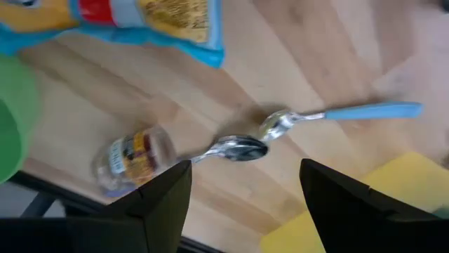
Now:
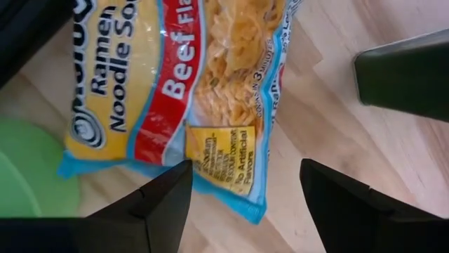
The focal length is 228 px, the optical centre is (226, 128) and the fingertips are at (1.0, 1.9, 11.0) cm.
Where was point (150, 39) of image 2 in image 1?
out of view
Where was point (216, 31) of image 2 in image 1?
out of view
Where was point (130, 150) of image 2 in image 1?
[74, 4]
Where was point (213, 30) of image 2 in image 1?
out of view
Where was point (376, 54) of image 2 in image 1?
out of view
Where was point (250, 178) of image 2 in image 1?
[206, 21]
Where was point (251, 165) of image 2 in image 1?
[205, 6]
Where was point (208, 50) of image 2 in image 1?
out of view
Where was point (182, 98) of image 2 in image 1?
out of view
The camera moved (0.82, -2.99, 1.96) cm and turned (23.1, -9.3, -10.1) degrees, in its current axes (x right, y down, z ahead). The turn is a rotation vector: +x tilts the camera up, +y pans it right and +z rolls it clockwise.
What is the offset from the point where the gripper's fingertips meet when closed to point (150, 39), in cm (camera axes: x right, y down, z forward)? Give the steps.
Same point in image 1: out of view, so can't triangulate
Depth by eye ≈ 9.7 cm
Right of the camera = (x - centre x) * depth / focal length = (150 - 226) * 9.7 / 228 = -3.2 cm
Down from the camera = (y - centre y) * depth / focal length = (39 - 128) * 9.7 / 228 = -3.8 cm
From the fingertips = (right, down, depth) - fingertips = (-3.2, -3.8, 9.7) - (1.0, 1.9, 11.0) = (-4.2, -5.7, -1.3) cm
Between the fingers? no
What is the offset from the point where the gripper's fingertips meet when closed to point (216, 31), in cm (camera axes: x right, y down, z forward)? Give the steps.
Same point in image 1: out of view, so can't triangulate
Depth by eye ≈ 9.8 cm
Right of the camera = (x - centre x) * depth / focal length = (216 - 226) * 9.8 / 228 = -0.4 cm
Down from the camera = (y - centre y) * depth / focal length = (31 - 128) * 9.8 / 228 = -4.2 cm
From the fingertips = (right, down, depth) - fingertips = (-0.4, -4.2, 9.8) - (1.0, 1.9, 11.0) = (-1.4, -6.1, -1.2) cm
Between the fingers? no
